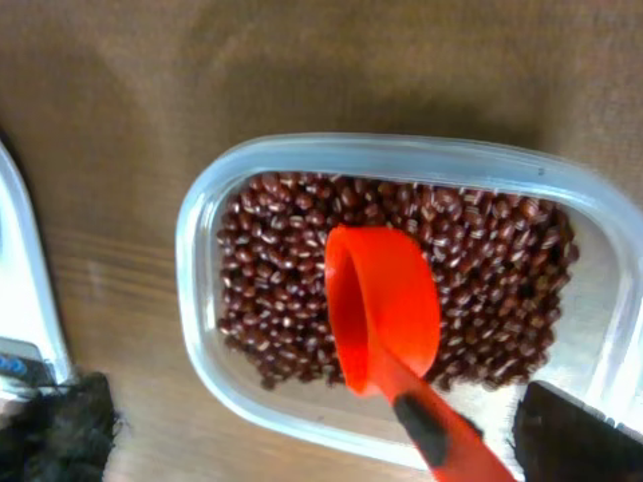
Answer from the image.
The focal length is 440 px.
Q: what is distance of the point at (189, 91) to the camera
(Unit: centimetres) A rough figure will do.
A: Around 22 centimetres.
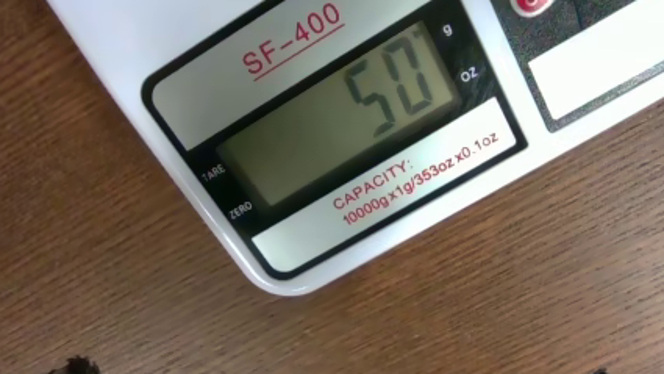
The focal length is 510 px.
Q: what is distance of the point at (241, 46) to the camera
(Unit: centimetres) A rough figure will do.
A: Around 11 centimetres.
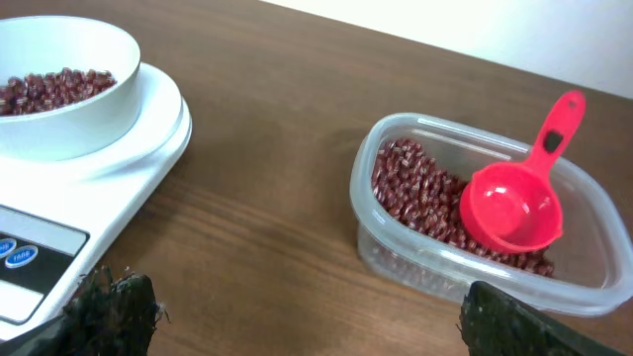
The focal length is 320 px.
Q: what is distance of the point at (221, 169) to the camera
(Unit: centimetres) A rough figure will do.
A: Around 27 centimetres.
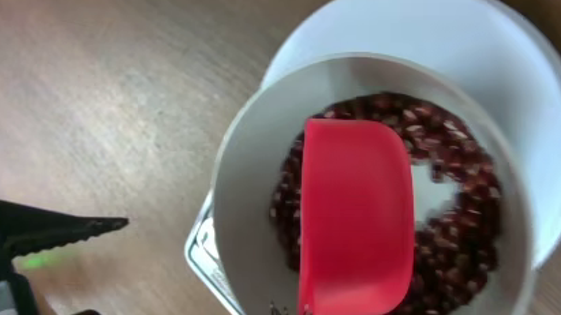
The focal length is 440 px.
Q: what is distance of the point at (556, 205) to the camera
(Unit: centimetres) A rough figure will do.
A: Around 16 centimetres.
